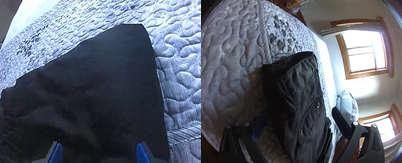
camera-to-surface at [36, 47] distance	55.2 cm
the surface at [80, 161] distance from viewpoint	18.3 cm
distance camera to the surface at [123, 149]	16.1 cm
